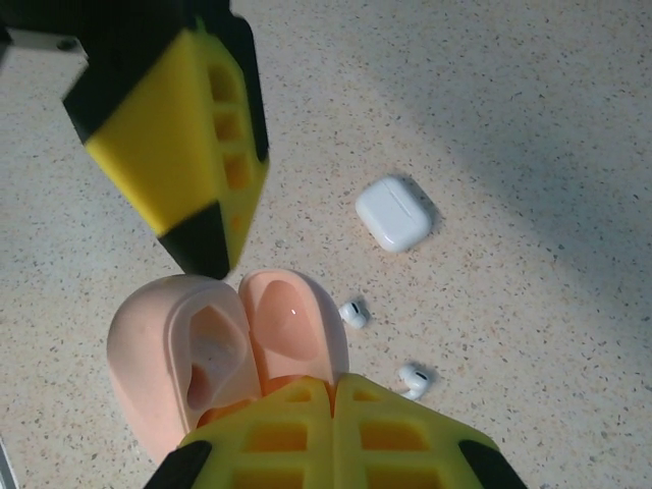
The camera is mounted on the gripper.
| estimated 3D distance, the spot at pixel (93,28) to the spot at pixel (26,437) | 14.1 inches |
| the spot at pixel (198,414) camera distance | 2.9 inches |
| the spot at pixel (26,437) or the spot at pixel (212,185) farther away | the spot at pixel (26,437) |
| the spot at pixel (93,28) camera range | 4.1 inches |
| camera depth of the spot at pixel (448,380) | 11.2 inches |
| nearer the camera, the spot at pixel (556,283) or the spot at pixel (147,75) | the spot at pixel (147,75) |
